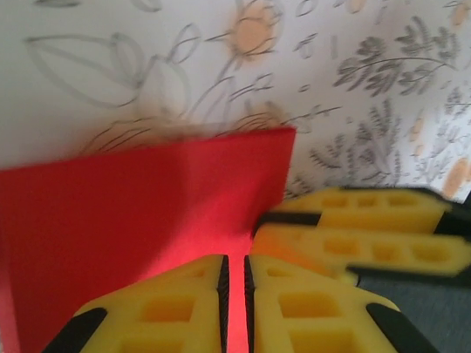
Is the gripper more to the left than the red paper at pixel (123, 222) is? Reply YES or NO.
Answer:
NO
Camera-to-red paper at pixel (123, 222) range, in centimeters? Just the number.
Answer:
9.1
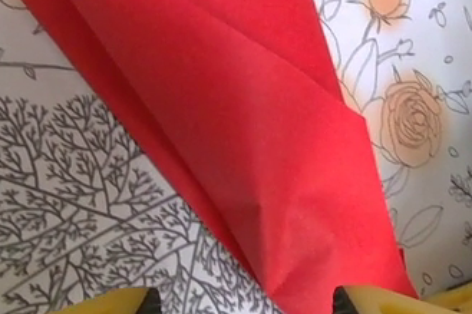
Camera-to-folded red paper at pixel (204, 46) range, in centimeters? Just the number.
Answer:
11.6
